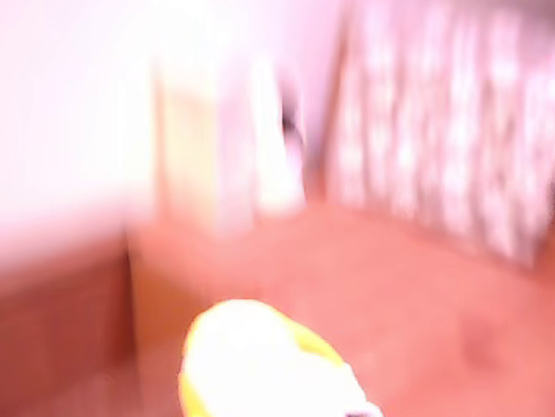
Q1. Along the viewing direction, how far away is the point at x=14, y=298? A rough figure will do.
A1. Its depth is about 31 centimeters.

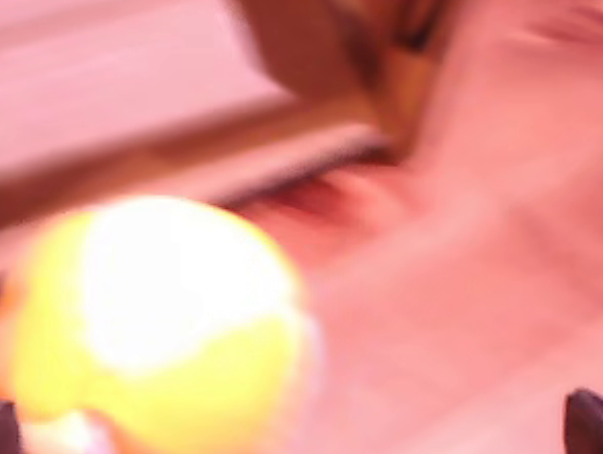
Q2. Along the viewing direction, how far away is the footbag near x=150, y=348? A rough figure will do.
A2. Its depth is about 15 centimeters.

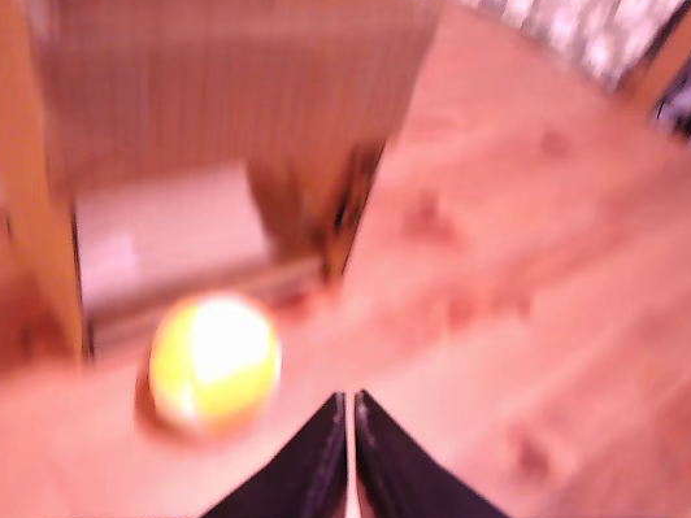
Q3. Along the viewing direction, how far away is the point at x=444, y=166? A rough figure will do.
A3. Its depth is about 47 centimeters.

